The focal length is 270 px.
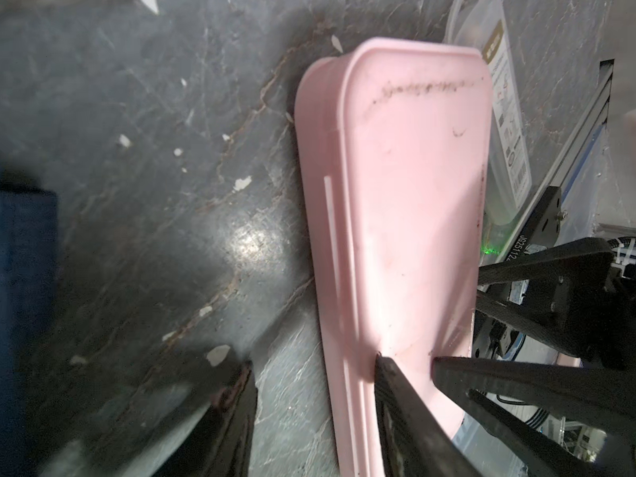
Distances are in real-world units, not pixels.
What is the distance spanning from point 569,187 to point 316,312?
374 millimetres

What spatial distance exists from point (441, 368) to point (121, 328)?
0.391 ft

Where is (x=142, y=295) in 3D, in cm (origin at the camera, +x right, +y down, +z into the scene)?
(-4.9, 1.5, 7.4)

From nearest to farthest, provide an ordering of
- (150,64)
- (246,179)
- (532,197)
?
(150,64) → (246,179) → (532,197)

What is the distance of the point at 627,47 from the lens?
313mm

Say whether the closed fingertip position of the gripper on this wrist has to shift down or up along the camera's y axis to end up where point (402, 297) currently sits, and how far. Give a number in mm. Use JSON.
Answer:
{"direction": "up", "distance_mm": 27}

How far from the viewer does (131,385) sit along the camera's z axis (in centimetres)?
7.8

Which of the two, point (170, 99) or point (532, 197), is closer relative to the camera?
point (170, 99)

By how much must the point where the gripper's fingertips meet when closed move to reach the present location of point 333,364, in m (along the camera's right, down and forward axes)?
(0.007, 0.000, 0.014)

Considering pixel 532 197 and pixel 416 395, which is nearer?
pixel 416 395

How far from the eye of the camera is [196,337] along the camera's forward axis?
0.284 feet

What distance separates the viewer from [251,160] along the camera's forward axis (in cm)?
8.4

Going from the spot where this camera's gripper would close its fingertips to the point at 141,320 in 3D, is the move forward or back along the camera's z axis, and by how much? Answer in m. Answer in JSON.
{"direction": "back", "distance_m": 0.020}

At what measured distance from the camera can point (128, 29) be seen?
0.196ft

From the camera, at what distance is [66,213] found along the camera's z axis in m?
0.061

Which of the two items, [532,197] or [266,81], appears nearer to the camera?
[266,81]

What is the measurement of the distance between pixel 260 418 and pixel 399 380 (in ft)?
0.207

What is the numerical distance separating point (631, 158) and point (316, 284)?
0.561 m

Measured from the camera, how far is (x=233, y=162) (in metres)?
0.080

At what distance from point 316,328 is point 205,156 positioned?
78mm

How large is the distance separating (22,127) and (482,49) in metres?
0.164

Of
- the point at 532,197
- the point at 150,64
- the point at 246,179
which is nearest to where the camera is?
the point at 150,64

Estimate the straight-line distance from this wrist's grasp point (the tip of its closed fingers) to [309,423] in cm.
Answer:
4.7

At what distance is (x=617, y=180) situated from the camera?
425mm

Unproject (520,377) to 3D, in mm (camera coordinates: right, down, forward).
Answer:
(73, 46, 98)

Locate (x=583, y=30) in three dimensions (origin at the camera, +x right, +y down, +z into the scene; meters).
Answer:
(0.248, -0.182, 0.242)

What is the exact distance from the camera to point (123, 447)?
80 millimetres
